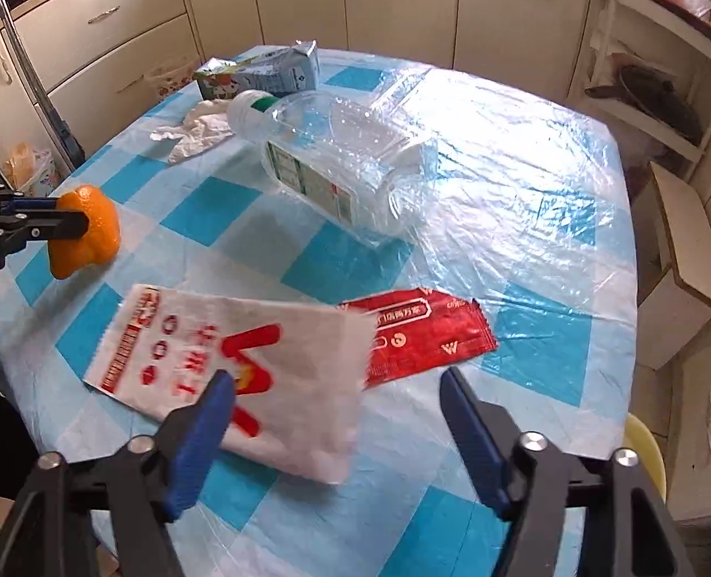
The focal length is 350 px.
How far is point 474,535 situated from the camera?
4.12 inches

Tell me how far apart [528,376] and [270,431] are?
11.7cm

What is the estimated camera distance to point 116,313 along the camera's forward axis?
0.169 metres

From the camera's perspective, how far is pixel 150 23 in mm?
866

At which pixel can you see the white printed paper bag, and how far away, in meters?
[238, 354], 0.143 meters

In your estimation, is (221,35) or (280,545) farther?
(221,35)

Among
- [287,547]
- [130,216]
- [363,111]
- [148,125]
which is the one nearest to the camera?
[287,547]

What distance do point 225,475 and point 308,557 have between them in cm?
4.9

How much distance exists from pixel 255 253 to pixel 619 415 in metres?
0.217

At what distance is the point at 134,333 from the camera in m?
0.161

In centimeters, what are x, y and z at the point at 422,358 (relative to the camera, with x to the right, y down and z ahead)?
(3.1, 3.2, 15.3)

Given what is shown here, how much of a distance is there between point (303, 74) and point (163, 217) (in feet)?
0.601

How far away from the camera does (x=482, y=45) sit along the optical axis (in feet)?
2.536

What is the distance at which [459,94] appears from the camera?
299 millimetres

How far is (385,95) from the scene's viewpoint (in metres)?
0.297

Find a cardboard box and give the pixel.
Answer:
(686,243)

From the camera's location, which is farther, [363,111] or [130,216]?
[130,216]

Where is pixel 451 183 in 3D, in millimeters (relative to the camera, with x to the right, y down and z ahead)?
(66, -71, 221)

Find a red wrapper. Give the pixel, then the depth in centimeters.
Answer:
(427, 333), 16.0 centimeters

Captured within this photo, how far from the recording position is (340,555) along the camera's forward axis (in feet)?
0.338
